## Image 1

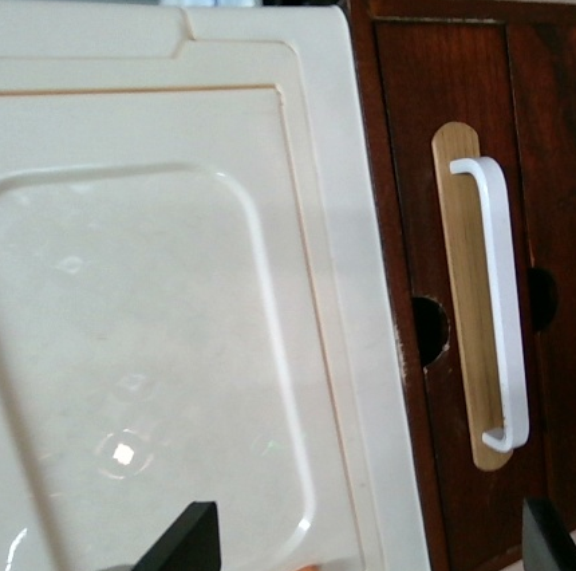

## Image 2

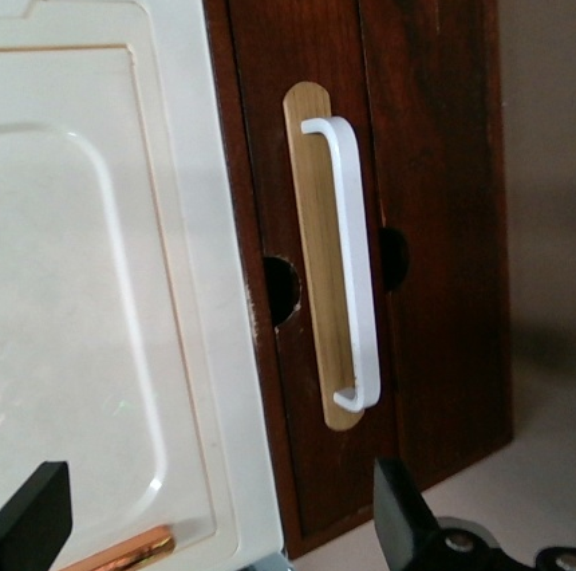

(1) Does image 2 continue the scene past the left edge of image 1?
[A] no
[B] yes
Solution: [A] no
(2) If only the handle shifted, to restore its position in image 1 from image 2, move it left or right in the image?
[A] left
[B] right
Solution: [B] right
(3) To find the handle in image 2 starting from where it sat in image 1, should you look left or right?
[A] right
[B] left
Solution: [B] left
